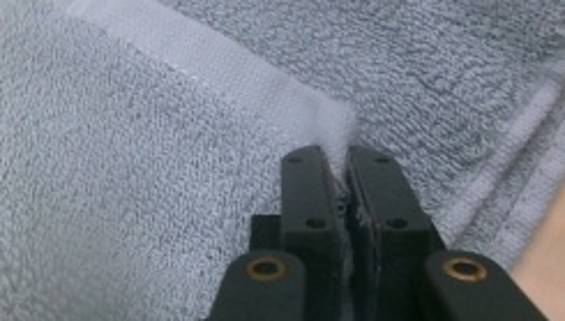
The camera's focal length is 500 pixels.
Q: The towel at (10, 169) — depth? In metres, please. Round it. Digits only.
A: 0.14
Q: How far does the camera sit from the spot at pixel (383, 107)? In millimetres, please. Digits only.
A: 125
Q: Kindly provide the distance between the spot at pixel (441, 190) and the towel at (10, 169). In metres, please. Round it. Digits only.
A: 0.12
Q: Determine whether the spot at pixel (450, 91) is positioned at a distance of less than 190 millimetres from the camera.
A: yes
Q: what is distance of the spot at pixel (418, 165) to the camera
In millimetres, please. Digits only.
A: 111
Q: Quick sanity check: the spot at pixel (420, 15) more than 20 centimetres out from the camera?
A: no
